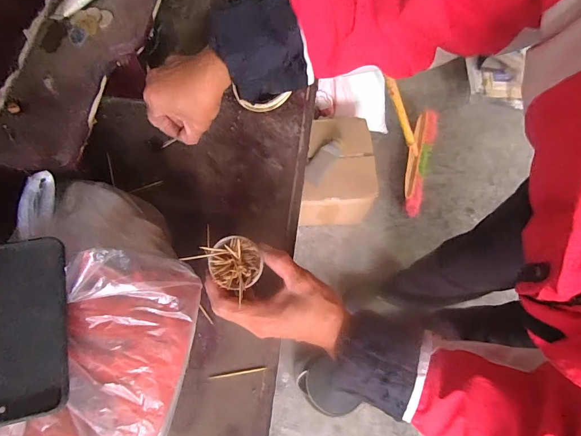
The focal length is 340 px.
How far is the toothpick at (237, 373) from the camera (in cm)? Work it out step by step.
Edge pixels: (209, 378), (267, 368)
Real size ≈ 6.4 cm
Apparent size = √((267 − 209)² + (378 − 368)²) = 59 px
Depth = focal length × real size / apparent size = 340 × 6.4 / 59 = 36.9 cm
